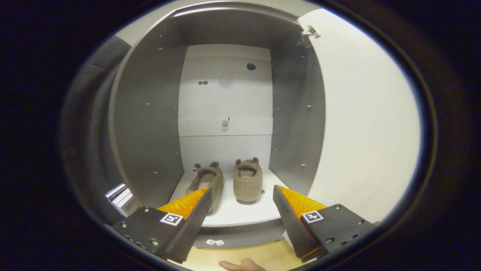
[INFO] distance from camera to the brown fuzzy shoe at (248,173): 34.3 centimeters
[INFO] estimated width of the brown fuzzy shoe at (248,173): 6.6 centimeters
